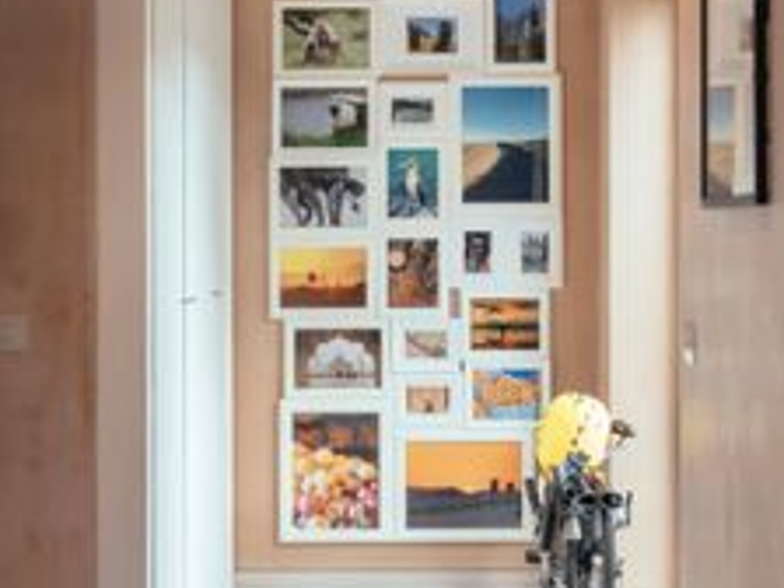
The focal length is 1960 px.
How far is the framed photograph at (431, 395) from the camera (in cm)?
710.9
